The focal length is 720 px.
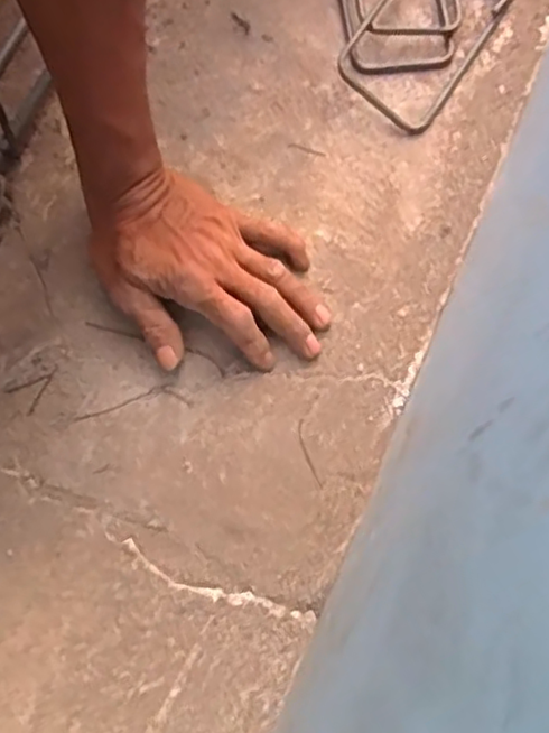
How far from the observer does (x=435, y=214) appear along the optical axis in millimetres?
508

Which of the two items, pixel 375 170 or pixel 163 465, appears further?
pixel 375 170

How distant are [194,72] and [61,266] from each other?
0.572ft

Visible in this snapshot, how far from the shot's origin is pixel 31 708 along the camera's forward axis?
17.25 inches

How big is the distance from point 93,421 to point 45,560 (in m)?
0.092

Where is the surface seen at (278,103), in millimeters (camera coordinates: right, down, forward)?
(3, -191, 525)

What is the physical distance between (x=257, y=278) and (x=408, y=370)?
117 millimetres

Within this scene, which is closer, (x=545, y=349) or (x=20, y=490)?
(x=545, y=349)

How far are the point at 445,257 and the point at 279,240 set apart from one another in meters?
0.117

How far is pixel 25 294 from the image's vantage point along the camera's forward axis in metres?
0.487

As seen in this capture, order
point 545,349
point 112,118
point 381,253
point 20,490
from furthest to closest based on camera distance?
point 381,253, point 20,490, point 112,118, point 545,349

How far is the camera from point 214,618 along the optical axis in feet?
1.467

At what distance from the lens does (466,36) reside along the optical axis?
54.3cm

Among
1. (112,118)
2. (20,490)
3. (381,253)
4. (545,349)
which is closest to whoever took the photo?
(545,349)

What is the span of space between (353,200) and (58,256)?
20.8cm

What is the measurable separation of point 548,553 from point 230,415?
289 millimetres

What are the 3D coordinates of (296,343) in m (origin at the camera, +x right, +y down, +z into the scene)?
(0.014, -0.015, 0.470)

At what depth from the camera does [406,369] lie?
1.564 feet

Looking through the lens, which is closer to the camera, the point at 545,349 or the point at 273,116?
the point at 545,349

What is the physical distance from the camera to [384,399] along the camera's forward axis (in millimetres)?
472

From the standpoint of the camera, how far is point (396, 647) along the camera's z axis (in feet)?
0.953

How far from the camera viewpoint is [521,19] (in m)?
0.552

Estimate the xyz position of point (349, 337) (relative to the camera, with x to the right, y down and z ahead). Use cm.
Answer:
(5.0, -1.9, 48.4)
